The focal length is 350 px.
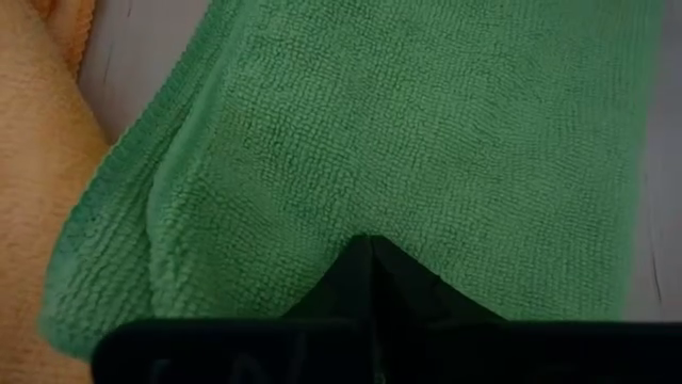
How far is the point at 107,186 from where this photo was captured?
0.076 metres

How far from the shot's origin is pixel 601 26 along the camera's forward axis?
13.1 cm

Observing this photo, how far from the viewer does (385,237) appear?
104mm

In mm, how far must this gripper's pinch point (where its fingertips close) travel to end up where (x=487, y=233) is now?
36

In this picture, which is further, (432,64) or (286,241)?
(432,64)

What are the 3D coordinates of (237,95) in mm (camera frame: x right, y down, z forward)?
(-30, -28, 96)

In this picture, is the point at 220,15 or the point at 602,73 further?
the point at 602,73

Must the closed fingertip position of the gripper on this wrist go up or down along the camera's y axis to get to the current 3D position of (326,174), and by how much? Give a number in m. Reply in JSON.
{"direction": "up", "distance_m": 0.025}

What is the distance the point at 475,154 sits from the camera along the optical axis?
11.4 centimetres

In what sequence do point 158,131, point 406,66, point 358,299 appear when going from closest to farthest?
point 358,299
point 158,131
point 406,66

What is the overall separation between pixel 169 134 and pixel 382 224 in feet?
0.206

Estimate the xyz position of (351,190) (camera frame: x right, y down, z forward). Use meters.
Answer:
(0.002, -0.001, 0.103)

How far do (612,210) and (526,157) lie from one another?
3.7 centimetres

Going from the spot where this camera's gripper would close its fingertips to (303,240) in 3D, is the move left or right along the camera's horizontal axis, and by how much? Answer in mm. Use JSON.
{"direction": "left", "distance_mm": 22}

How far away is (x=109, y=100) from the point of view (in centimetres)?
9.9

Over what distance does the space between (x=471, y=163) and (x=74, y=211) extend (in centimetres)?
10.8

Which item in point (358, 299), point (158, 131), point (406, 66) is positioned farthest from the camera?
point (406, 66)

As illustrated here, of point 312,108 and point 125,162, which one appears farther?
point 312,108

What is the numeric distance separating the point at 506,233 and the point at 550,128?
0.042m

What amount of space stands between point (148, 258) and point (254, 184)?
1.24 inches

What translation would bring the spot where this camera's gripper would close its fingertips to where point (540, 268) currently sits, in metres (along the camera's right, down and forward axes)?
(0.054, 0.005, 0.002)

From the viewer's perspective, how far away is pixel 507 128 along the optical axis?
118 millimetres

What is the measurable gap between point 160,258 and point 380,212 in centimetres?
6.0

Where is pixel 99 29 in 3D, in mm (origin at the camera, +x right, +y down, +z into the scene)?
(-73, -49, 102)

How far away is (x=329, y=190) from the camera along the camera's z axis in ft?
0.330

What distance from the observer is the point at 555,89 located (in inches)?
4.88

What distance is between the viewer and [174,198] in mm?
80
